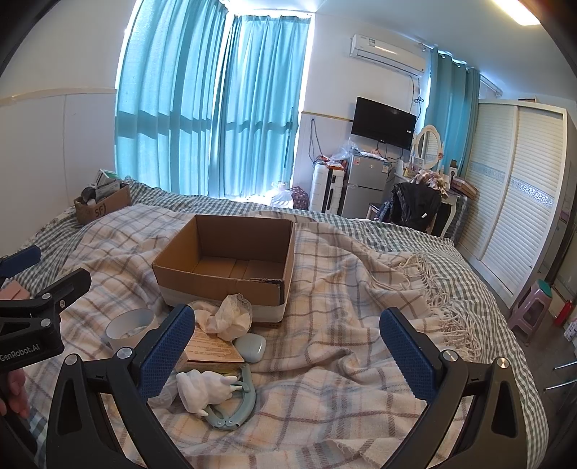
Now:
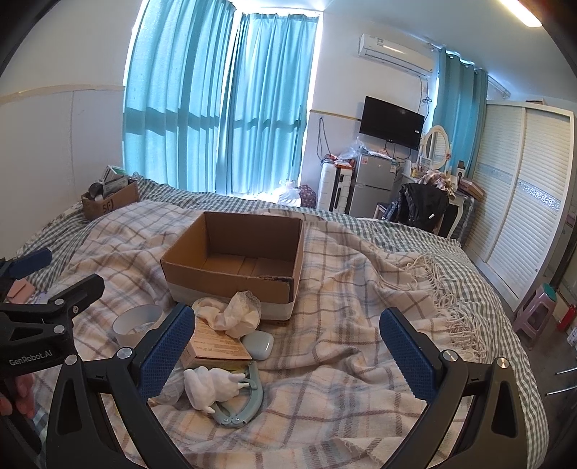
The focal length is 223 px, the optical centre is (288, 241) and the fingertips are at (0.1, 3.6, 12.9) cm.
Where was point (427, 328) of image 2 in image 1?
[420, 328]
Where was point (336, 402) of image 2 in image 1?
[328, 403]
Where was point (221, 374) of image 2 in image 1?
[213, 377]
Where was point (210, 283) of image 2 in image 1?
[202, 286]
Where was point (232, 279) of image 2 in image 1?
[223, 282]
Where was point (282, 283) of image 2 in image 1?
[272, 285]
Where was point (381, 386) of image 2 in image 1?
[373, 386]
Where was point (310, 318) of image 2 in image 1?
[302, 320]
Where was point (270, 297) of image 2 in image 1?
[261, 299]
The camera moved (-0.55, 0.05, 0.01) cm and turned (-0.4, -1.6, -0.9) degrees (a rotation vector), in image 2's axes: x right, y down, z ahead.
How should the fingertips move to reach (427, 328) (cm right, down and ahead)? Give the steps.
Same point in image 1: (420, 328)
Lens distortion: too large to triangulate
Depth by eye ≈ 26.3 cm
Right of the camera ≈ 20.5 cm
Down from the camera ≈ 12.8 cm
From the fingertips = (right, down, depth) - fingertips = (20.5, 12.8, 26.3) - (0.1, 3.6, 12.9) = (20.4, 9.2, 13.4) cm
Would the fingertips close on that exact spot? no
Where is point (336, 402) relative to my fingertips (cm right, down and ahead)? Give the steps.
Same point in image 1: (328, 403)
Lens distortion: too large to triangulate
Depth by eye ≈ 18.3 cm
Right of the camera ≈ 5.0 cm
Down from the camera ≈ 16.6 cm
From the fingertips = (right, down, depth) - fingertips = (5.0, 16.6, 18.3) - (0.1, 3.6, 12.9) = (4.9, 13.0, 5.4) cm
Would the fingertips close on that exact spot? no
